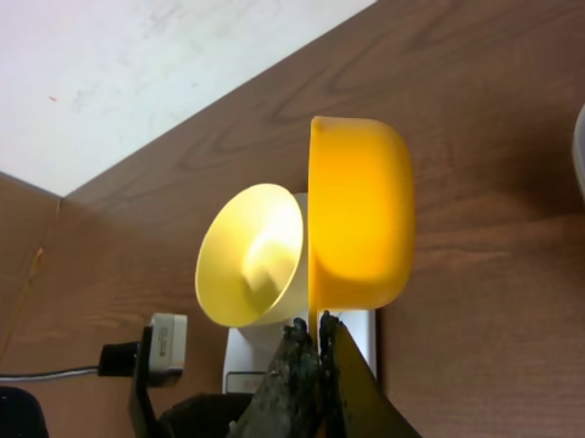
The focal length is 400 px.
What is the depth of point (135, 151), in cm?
77.9
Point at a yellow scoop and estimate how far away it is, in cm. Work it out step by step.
Pixel: (361, 181)
Edge pixels: (308, 228), (414, 228)
Span in the image = 414 - 308 = 106 px
Actual span ≈ 2.7 cm
Distance = focal length × actual span / span in the image = 400 × 2.7 / 106 = 10.2 cm
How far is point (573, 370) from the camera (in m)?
0.224
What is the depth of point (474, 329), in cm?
26.6
